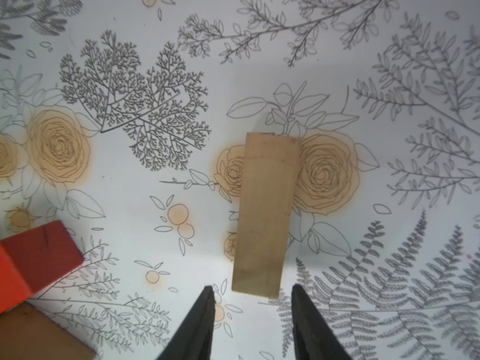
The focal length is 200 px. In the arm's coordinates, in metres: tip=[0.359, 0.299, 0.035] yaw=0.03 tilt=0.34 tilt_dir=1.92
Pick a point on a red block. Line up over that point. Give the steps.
Red block: at (30, 270)
Where the gripper would land: (252, 285)
Offset right in the picture ≈ -0.112 m
Offset up in the picture ≈ 0.007 m
Picture right, in the arm's axes = (cos(yaw), sin(yaw)) = (cos(0.03), sin(0.03)) = (1.000, 0.030)
Picture up, in the arm's axes = (-sin(yaw), cos(yaw)) = (-0.030, 1.000)
Move = offset right × picture right + offset up × picture up = -0.112 × (1.000, 0.030) + 0.007 × (-0.030, 1.000) = (-0.112, 0.004) m
Goal = tip + move = (0.359, 0.299) + (-0.112, 0.004) = (0.247, 0.303) m
Length of the move = √((-0.112)² + 0.004²) = 0.112 m
Lined up to begin with (within 0.02 m)? 0.112 ≥ 0.02, so no
